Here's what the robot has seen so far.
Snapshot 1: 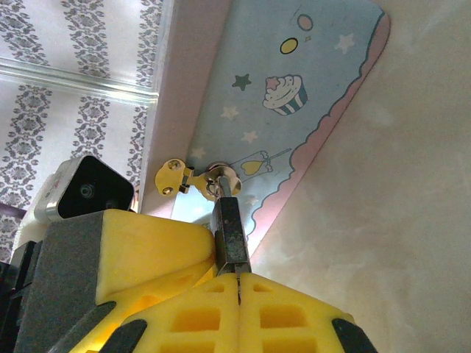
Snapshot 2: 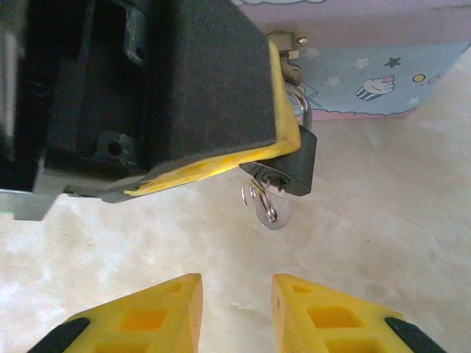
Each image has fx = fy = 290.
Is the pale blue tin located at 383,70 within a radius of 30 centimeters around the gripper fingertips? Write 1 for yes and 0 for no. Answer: 1
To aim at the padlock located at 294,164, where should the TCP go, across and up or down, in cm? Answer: Approximately 2.2 centimeters to the right and 3.0 centimeters up.
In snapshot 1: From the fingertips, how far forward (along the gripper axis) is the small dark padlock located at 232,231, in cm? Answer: 1.7 centimeters along the approach axis.
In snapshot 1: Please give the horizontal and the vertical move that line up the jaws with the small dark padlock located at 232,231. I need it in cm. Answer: Move the gripper 0.2 centimeters to the left and 1.0 centimeters up.
